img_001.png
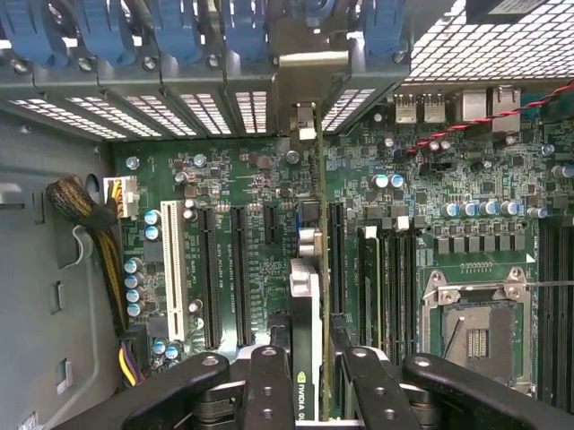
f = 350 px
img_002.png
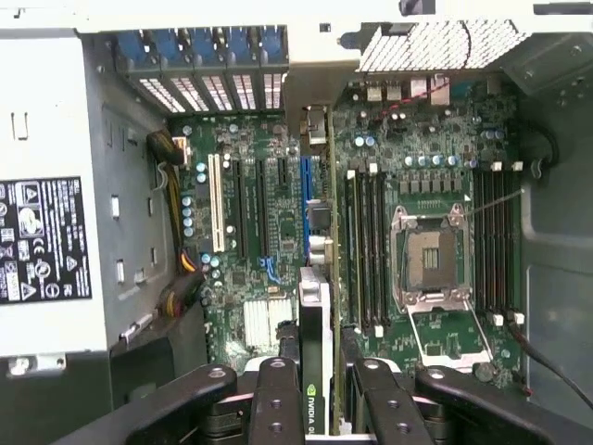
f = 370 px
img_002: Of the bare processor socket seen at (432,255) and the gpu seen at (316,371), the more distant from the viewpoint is the bare processor socket.
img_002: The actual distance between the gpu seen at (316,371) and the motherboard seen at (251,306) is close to 0.21 metres.
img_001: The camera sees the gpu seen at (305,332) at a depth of 0.13 metres.
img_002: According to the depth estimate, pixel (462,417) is 0.09 metres from the camera.
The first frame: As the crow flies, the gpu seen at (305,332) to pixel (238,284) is 0.10 metres.
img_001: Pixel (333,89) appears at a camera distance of 0.14 metres.
